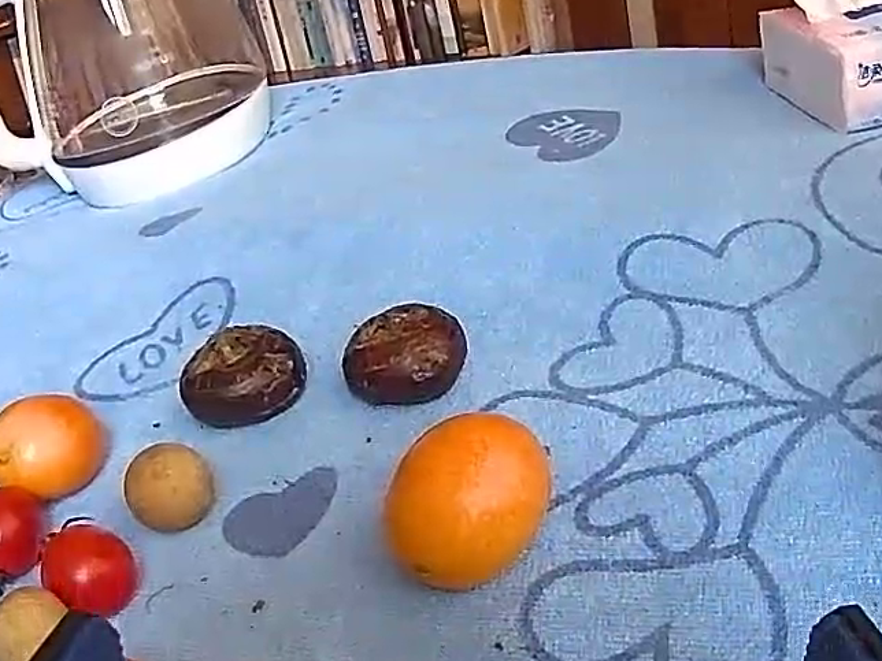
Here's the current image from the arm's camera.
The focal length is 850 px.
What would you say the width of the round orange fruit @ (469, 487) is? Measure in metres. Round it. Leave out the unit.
0.04
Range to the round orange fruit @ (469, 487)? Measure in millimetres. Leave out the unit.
192
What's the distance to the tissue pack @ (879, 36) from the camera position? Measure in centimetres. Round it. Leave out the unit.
36
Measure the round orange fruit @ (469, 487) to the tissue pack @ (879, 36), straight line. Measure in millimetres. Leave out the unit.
332
